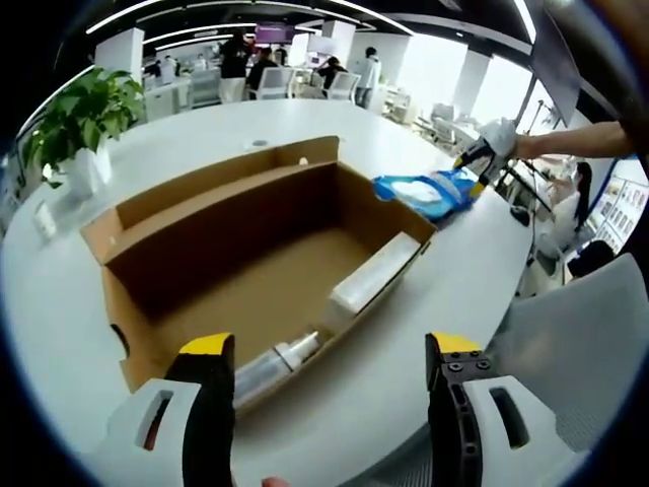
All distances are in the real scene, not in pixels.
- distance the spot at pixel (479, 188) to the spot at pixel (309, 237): 0.386 m
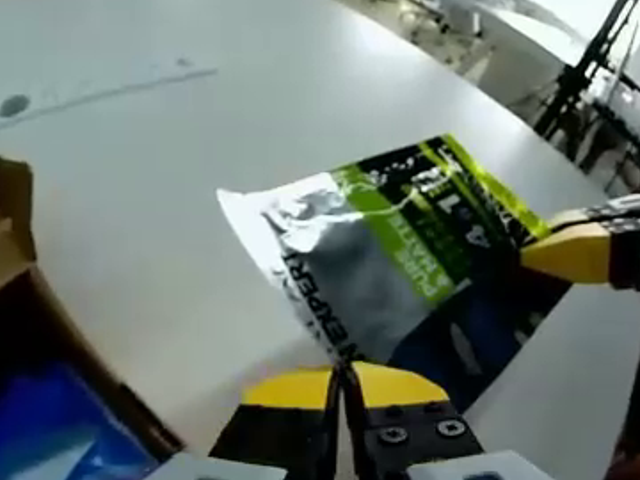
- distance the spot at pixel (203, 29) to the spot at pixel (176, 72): 0.146 m
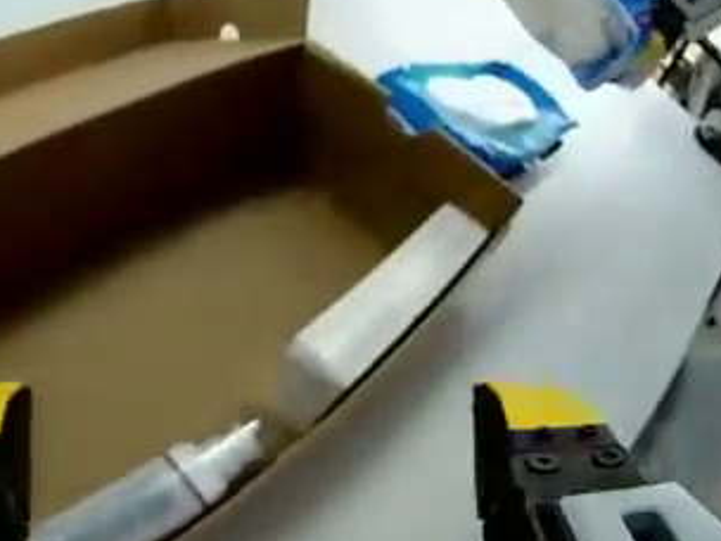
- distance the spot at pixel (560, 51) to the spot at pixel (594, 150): 0.276 m
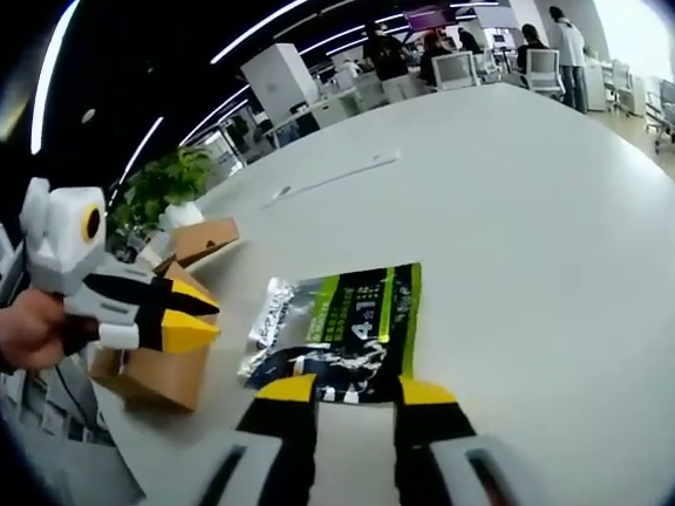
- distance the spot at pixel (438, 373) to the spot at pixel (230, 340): 0.219 m
